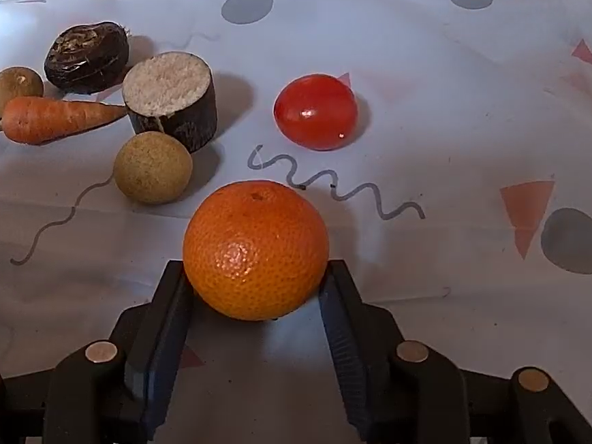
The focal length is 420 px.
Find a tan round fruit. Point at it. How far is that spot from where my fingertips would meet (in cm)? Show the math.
Where the fingertips would meet: at (258, 275), depth ≈ 12.9 cm
Tan round fruit: at (153, 167), depth ≈ 13.5 cm
Forward = object depth − fingertip depth = 13.5 − 12.9 = 0.6 cm
Right of the fingertips ≈ -3.4 cm
Down from the fingertips ≈ -3.4 cm
Total distance = √(forward² + right² + down²) = √(0.6² + (-3.4)² + (-3.4)²) = 4.8 cm
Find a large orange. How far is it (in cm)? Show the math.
Pixel: (255, 251)
Edge pixels: (187, 227), (324, 273)
Size in pixels = √((324 − 187)² + (273 − 227)²) = 145 px
Real size ≈ 3.7 cm
Depth = focal length × real size / size in pixels = 420 × 3.7 / 145 = 10.7 cm
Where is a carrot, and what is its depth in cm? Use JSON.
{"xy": [56, 118], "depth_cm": 16.3}
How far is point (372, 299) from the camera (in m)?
0.12
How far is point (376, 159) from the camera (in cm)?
15.2
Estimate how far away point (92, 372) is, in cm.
6.9
